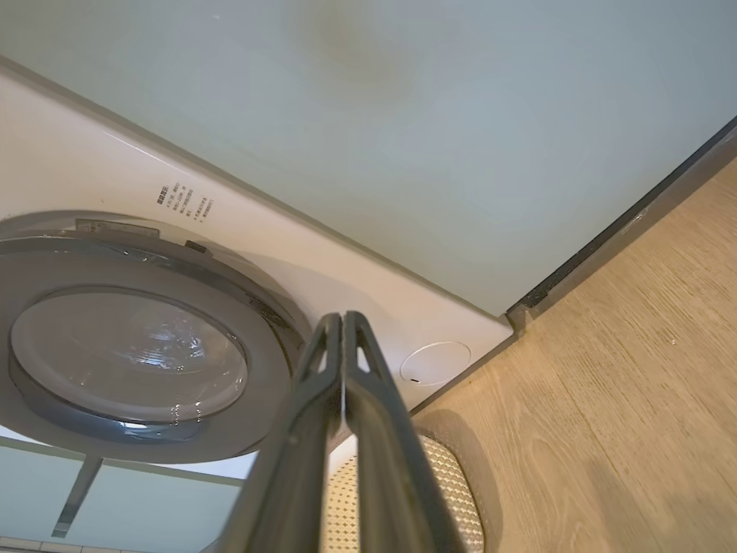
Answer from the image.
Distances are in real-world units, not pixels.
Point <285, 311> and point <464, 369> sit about 33.3 centimeters from each other.
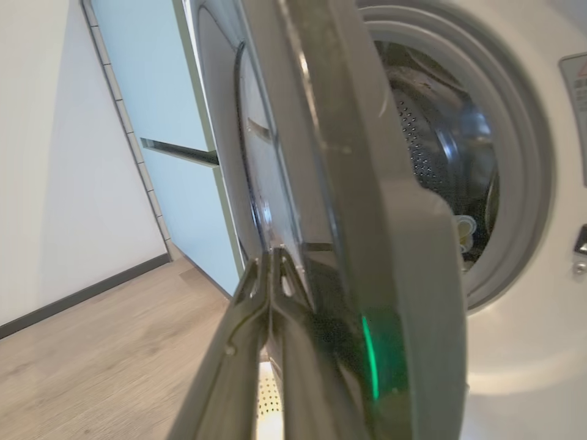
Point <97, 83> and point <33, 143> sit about 26.7 centimeters from each other.
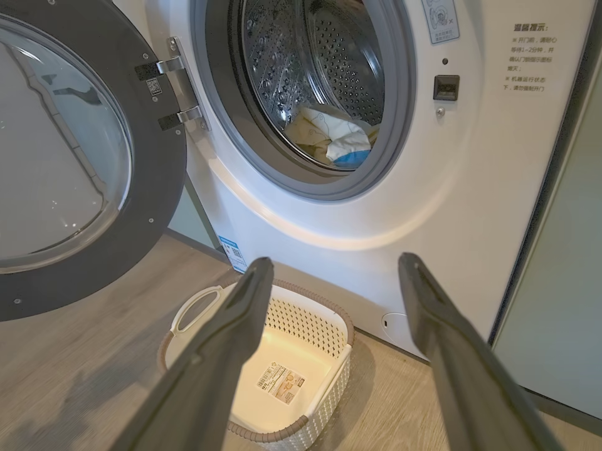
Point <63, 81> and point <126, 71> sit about 7.2 centimeters from each other.
